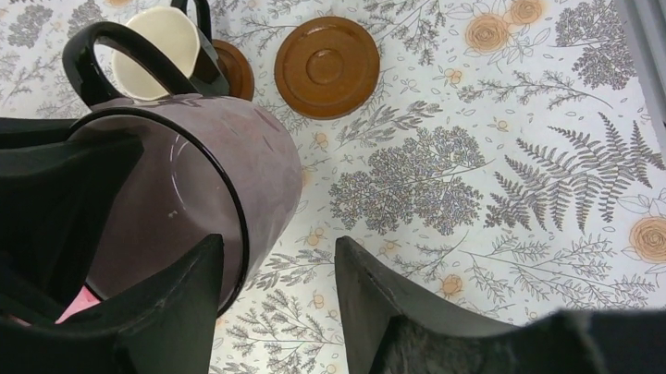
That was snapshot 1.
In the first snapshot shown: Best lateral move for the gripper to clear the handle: right.
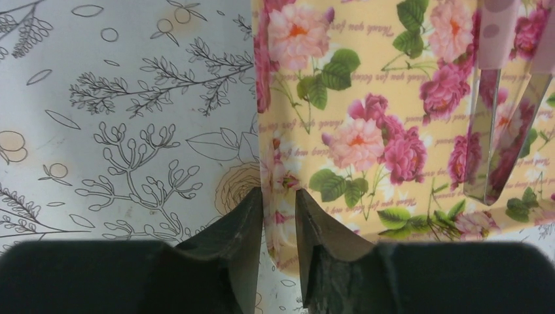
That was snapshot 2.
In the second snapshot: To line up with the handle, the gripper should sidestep right.
